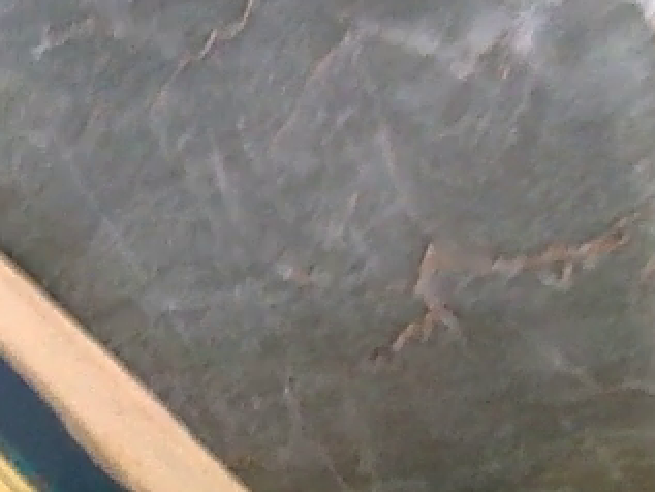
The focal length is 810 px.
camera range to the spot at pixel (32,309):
4 in
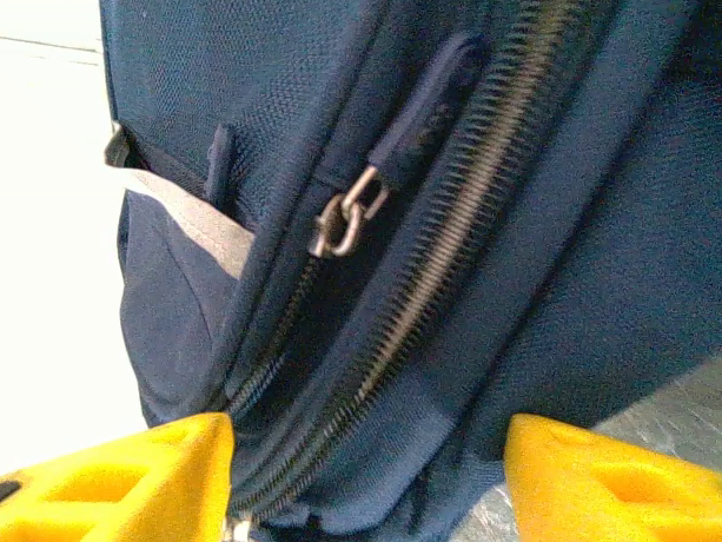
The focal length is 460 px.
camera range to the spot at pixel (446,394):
4 in
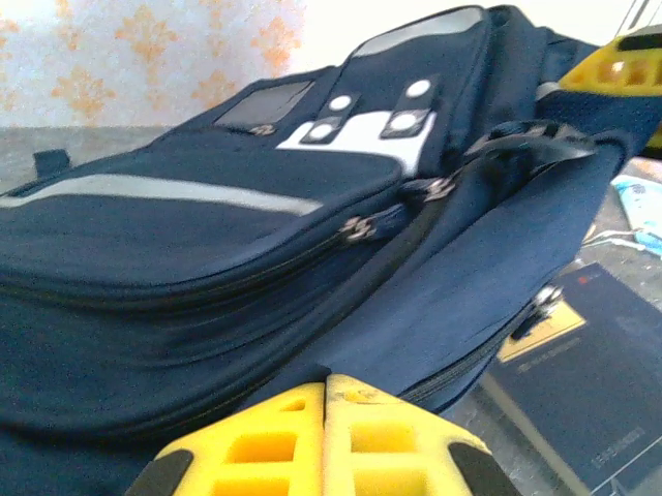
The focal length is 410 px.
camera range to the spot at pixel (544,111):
8 in
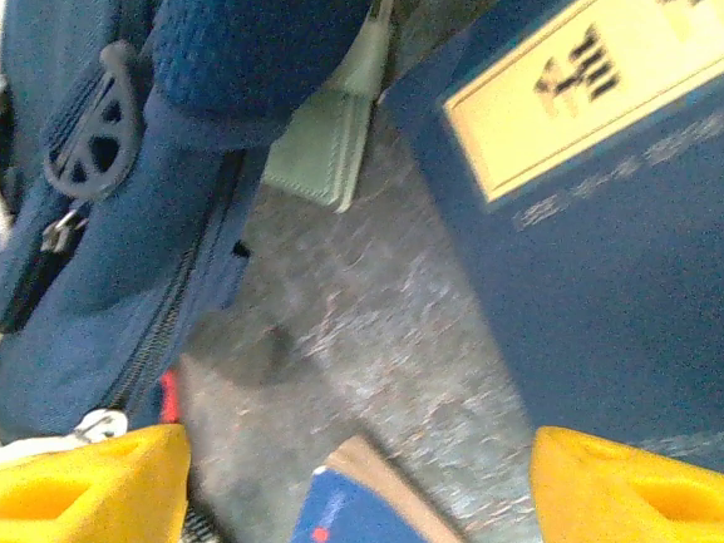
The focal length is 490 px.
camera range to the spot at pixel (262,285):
9 in
